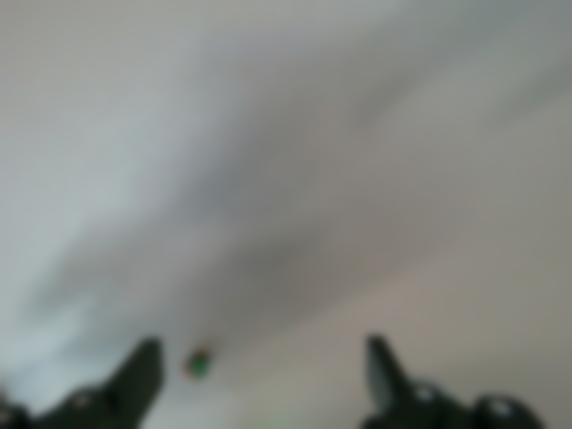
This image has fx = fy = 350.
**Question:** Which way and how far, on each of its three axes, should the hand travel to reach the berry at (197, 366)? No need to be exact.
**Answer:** 0.10 m left, then 0.16 m down, then 0.26 m forward

